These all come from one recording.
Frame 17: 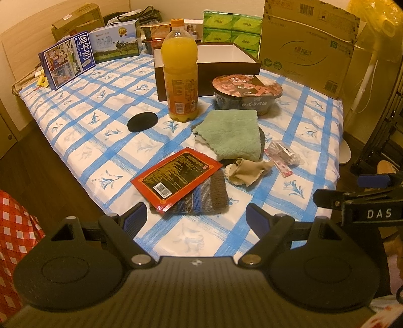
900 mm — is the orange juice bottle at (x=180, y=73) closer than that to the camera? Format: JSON {"answer": true}
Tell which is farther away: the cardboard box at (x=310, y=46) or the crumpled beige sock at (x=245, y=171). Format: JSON {"answer": "cardboard box"}
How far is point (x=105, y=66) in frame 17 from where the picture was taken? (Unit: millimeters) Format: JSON {"answer_mm": 823}
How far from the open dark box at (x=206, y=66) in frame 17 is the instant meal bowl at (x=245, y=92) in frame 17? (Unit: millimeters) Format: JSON {"answer_mm": 151}
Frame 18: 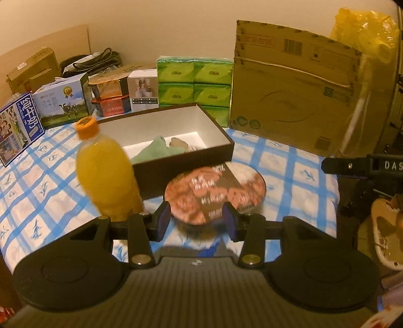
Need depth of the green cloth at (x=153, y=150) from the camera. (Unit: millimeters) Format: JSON {"answer_mm": 518}
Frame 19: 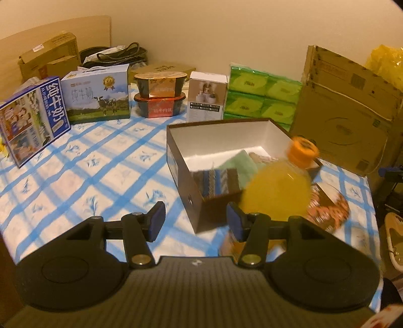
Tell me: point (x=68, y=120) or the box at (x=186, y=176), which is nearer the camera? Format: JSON {"answer": "box at (x=186, y=176)"}
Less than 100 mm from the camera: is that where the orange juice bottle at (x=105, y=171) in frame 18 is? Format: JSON {"answer": false}
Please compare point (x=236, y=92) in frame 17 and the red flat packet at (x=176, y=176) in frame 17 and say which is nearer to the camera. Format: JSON {"answer": "red flat packet at (x=176, y=176) in frame 17"}
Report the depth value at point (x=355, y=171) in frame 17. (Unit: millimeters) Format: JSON {"answer_mm": 931}
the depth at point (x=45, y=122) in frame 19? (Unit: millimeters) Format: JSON {"answer_mm": 499}
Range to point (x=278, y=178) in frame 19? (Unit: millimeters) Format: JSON {"answer_mm": 185}
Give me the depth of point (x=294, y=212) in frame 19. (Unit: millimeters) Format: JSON {"answer_mm": 187}
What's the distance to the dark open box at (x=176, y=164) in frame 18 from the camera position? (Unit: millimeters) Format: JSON {"answer_mm": 401}
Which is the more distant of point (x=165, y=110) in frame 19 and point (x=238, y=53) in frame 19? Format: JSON {"answer": "point (x=238, y=53) in frame 19"}
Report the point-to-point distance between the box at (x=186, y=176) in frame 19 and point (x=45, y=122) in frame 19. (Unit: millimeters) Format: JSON {"answer_mm": 560}
